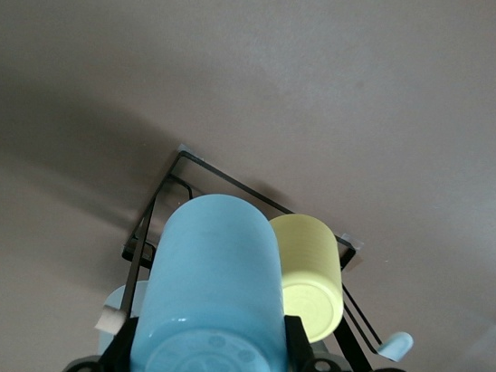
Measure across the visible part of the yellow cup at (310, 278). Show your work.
Real size ≈ 9.2 cm
Endpoints: (300, 215), (320, 338)
Size in pixels = √((320 − 300)² + (338 − 215)²) = 125 px
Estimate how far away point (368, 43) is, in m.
0.323
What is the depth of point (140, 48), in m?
0.301
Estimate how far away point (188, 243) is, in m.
0.155
